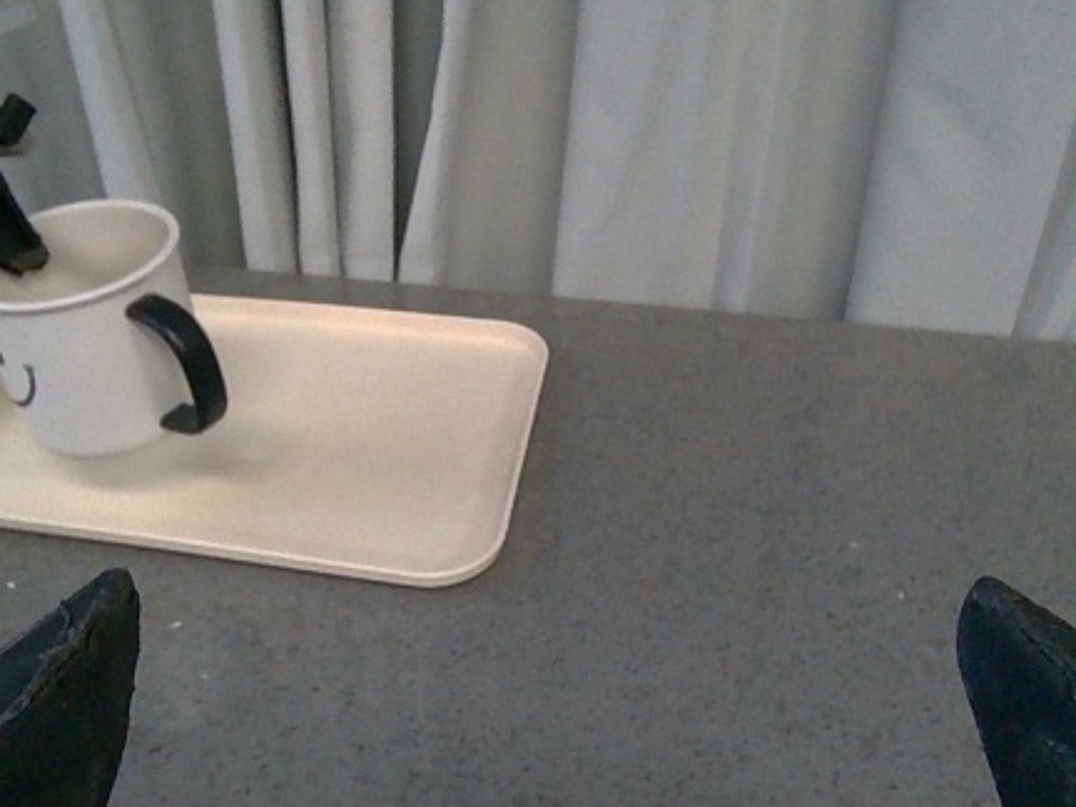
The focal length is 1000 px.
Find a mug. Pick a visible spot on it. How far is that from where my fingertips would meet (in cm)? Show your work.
Where the fingertips would meet: pixel (547, 606), depth ≈ 10.0 cm
Mug: pixel (100, 347), depth ≈ 43.2 cm
Forward = object depth − fingertip depth = 43.2 − 10.0 = 33.2 cm
Right of the fingertips ≈ -16.9 cm
Down from the fingertips ≈ -3.8 cm
Total distance = √(forward² + right² + down²) = √(33.2² + (-16.9)² + (-3.8)²) = 37.4 cm
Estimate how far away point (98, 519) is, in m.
0.478
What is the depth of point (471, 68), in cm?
60.7
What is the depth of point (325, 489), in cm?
49.8
